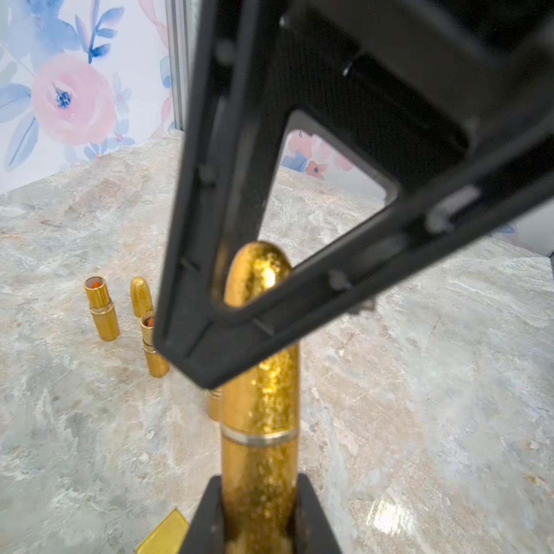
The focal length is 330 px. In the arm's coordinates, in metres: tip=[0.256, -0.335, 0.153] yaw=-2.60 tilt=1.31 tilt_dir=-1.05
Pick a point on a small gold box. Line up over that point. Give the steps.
Small gold box: pixel (159, 547)
Where the gripper would land: (260, 486)
Offset right in the picture ~ -0.038 m
Offset up in the picture ~ 0.002 m
Picture right, in the arm's axes = (cos(yaw), sin(yaw)) = (cos(-2.60), sin(-2.60)) = (-0.857, -0.516)
Picture up, in the arm's axes = (-sin(yaw), cos(yaw)) = (0.516, -0.857)
Move = offset right * picture right + offset up * picture up = -0.038 * (-0.857, -0.516) + 0.002 * (0.516, -0.857) = (0.034, 0.018) m
Target = tip + move = (0.256, -0.335) + (0.034, 0.018) = (0.290, -0.317) m
Distance to move = sqrt(0.034**2 + 0.018**2) = 0.038 m
Lined up to begin with (within 0.02 m)? 0.038 >= 0.02, so no
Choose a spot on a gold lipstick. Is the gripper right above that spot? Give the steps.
Gold lipstick: pixel (97, 293)
Where the gripper would land: (260, 486)
Offset right in the picture ~ -0.130 m
Offset up in the picture ~ 0.174 m
Picture right, in the arm's axes = (cos(yaw), sin(yaw)) = (cos(-2.60), sin(-2.60)) = (-0.857, -0.516)
Picture up, in the arm's axes = (-sin(yaw), cos(yaw)) = (0.516, -0.857)
Move = offset right * picture right + offset up * picture up = -0.130 * (-0.857, -0.516) + 0.174 * (0.516, -0.857) = (0.201, -0.082) m
Target = tip + move = (0.256, -0.335) + (0.201, -0.082) = (0.457, -0.417) m
Distance to move = sqrt(0.201**2 + (-0.082)**2) = 0.217 m
Lined up (within 0.02 m)? 0.217 >= 0.02, so no
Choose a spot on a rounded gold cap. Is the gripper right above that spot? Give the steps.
Rounded gold cap: pixel (140, 291)
Where the gripper would land: (260, 486)
Offset right in the picture ~ -0.106 m
Offset up in the picture ~ 0.205 m
Picture right, in the arm's axes = (cos(yaw), sin(yaw)) = (cos(-2.60), sin(-2.60)) = (-0.857, -0.516)
Picture up, in the arm's axes = (-sin(yaw), cos(yaw)) = (0.516, -0.857)
Move = offset right * picture right + offset up * picture up = -0.106 * (-0.857, -0.516) + 0.205 * (0.516, -0.857) = (0.197, -0.121) m
Target = tip + move = (0.256, -0.335) + (0.197, -0.121) = (0.453, -0.456) m
Distance to move = sqrt(0.197**2 + (-0.121)**2) = 0.231 m
Lined up (within 0.02 m)? 0.231 >= 0.02, so no
